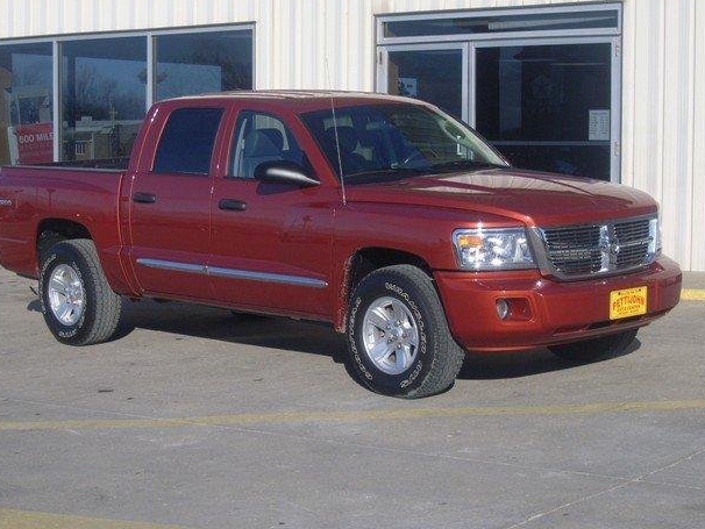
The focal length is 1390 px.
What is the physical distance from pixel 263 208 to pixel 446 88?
6.46 meters

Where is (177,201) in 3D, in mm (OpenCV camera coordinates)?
(-1188, -426, 9451)

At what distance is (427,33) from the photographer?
49.1 feet

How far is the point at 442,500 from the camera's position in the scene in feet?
20.4

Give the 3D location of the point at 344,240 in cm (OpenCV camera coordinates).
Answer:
(-5, -15, 842)

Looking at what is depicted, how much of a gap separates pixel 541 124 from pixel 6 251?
5904 mm

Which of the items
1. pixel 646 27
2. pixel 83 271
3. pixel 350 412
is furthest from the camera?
pixel 646 27

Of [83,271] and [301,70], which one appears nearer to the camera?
[83,271]

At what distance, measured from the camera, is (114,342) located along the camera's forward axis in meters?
10.6

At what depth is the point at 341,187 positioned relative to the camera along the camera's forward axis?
856 cm

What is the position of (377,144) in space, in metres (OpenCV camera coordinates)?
(0.16, -0.78, 9.07)

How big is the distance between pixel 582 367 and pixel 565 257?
4.57ft

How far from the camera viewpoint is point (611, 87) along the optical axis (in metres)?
13.8

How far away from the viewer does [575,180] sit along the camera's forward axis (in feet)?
29.1

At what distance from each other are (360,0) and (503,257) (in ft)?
26.0

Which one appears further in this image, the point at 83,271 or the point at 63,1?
the point at 63,1

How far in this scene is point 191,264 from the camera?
9.42 meters

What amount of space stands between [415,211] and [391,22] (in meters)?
7.49

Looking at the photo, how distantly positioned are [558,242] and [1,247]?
501 cm

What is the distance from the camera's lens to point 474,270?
7.82m

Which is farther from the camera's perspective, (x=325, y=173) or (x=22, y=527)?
(x=325, y=173)

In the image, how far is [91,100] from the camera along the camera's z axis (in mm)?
17783

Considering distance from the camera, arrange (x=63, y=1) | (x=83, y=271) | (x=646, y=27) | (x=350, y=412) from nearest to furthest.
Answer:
(x=350, y=412) < (x=83, y=271) < (x=646, y=27) < (x=63, y=1)
